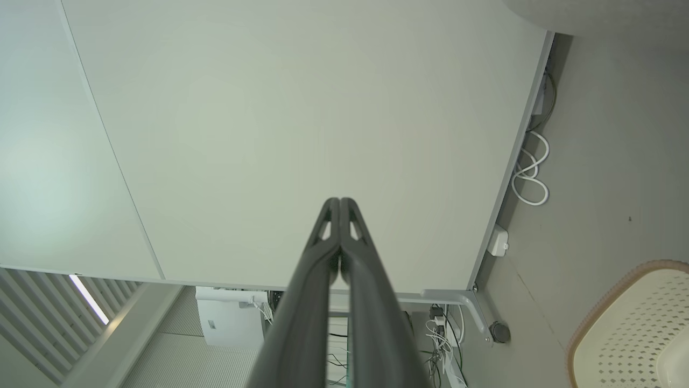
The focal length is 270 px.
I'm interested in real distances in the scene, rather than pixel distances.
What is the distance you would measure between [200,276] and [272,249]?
32.9 centimetres

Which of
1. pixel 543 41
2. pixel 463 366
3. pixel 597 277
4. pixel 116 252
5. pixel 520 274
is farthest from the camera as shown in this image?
pixel 463 366

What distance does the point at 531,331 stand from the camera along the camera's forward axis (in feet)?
2.363

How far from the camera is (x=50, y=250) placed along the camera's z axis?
951mm

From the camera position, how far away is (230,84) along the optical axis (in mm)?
650

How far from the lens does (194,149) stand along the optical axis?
2.410 ft

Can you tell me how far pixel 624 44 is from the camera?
0.465m

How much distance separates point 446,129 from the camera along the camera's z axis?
0.688 meters

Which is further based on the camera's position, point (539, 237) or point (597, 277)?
point (539, 237)

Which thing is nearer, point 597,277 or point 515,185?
point 597,277

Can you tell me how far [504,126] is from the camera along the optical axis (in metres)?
0.677

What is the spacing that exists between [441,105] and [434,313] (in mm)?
1142

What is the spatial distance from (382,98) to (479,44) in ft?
0.807

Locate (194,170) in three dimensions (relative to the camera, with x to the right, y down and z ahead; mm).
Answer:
(-435, -62, 769)

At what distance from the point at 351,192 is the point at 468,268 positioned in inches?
20.28

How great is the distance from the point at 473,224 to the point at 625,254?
384 millimetres

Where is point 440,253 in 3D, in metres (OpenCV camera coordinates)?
(0.334, 0.208, 0.893)

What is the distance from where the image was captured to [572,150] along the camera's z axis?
59.9 cm

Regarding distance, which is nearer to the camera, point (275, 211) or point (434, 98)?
point (434, 98)

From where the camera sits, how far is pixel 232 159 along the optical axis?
0.749 m

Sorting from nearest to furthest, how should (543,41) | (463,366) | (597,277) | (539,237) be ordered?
(597,277)
(543,41)
(539,237)
(463,366)

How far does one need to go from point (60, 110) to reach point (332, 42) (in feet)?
2.520

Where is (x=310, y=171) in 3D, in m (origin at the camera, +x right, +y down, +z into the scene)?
(-0.092, -0.060, 0.761)
